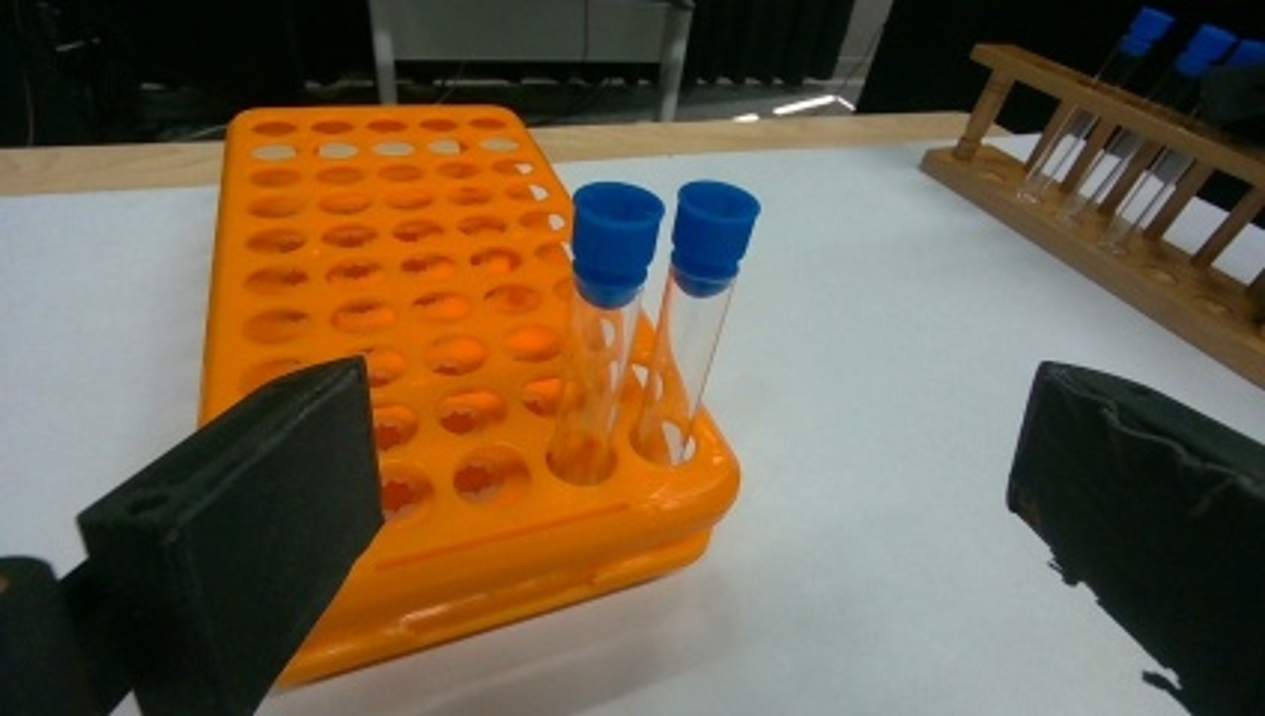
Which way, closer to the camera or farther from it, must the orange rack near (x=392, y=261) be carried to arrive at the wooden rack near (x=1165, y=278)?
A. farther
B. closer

A. farther

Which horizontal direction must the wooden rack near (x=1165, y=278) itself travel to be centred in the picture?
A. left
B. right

A. left

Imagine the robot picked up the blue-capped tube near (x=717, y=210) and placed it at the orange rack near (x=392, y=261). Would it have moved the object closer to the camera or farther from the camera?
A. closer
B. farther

B. farther

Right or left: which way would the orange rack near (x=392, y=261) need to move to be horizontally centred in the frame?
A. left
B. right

B. right

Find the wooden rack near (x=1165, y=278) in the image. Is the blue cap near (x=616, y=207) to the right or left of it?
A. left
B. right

A. left

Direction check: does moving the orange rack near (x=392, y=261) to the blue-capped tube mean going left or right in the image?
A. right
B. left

A. right

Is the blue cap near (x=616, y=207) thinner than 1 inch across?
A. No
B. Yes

B. Yes

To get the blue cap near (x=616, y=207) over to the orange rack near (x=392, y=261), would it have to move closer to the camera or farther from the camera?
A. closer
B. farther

B. farther

